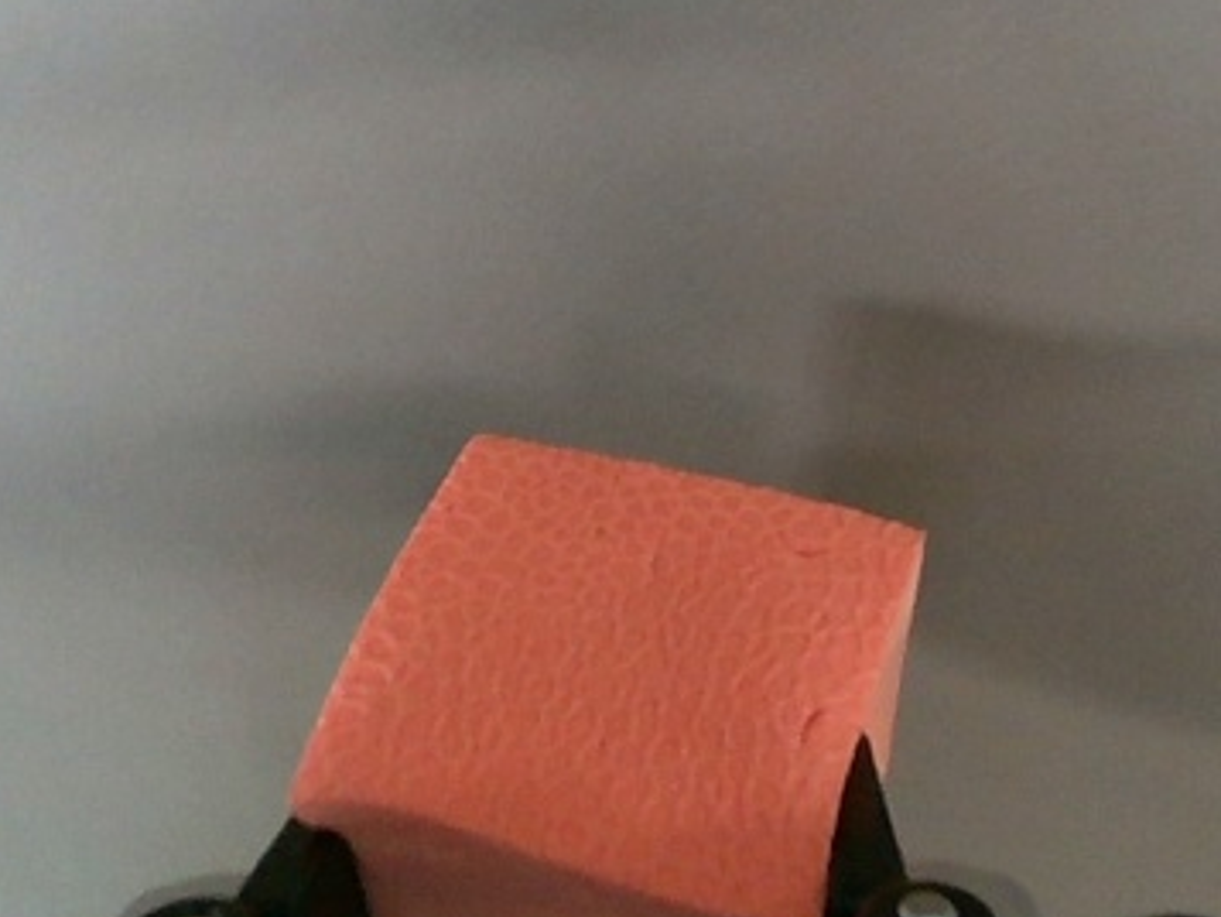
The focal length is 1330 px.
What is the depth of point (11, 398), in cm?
30.3
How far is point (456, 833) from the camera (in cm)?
12.4
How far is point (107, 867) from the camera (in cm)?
37.0
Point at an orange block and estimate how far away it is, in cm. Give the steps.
Position in the image: (617, 672)
Endpoints: (309, 749), (827, 862)
Apparent size = sqrt((827 - 309)**2 + (862 - 749)**2) = 530 px
Physical size ~ 5.2 cm
Distance from the camera = focal length * physical size / apparent size = 1330 * 5.2 / 530 = 13.0 cm
